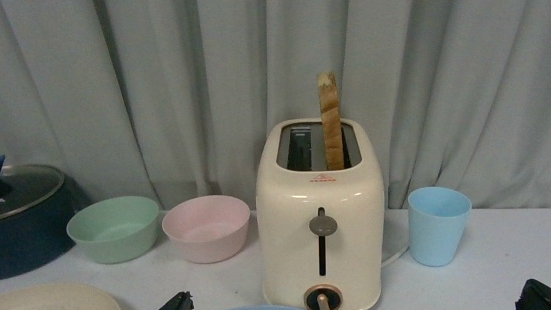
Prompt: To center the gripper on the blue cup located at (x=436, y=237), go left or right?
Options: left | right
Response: right

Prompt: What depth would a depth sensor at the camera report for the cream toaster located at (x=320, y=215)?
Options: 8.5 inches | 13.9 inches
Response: 13.9 inches

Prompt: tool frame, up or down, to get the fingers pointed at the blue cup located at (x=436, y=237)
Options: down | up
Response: down

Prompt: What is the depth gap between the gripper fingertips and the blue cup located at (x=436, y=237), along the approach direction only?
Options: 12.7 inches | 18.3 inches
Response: 12.7 inches

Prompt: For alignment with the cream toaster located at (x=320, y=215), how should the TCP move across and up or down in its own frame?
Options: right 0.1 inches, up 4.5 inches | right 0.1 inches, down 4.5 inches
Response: right 0.1 inches, down 4.5 inches

